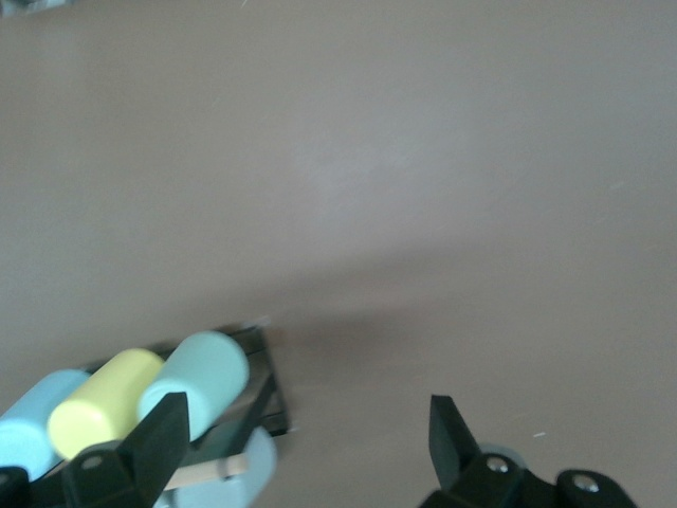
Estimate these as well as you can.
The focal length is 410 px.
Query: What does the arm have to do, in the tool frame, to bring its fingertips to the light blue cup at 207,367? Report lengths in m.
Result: The TCP reaches the light blue cup at 207,367 after a tool-frame translation of 0.103 metres left, 0.059 metres down and 0.186 metres forward.
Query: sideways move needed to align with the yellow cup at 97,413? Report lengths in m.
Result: 0.177 metres left.
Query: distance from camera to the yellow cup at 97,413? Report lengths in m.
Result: The camera is 0.315 metres from the yellow cup at 97,413.
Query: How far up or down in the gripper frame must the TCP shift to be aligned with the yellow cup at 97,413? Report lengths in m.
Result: Go 0.080 metres down.
